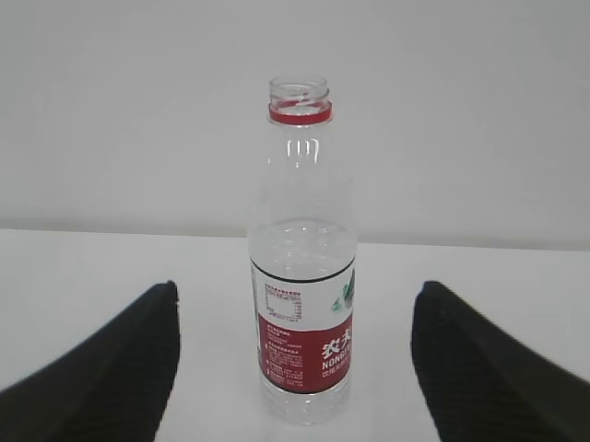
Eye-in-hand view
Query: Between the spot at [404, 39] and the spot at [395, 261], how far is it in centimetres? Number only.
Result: 21
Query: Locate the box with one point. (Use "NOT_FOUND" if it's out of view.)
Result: NOT_FOUND
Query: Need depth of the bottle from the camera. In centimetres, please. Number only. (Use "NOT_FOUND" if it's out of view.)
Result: 24
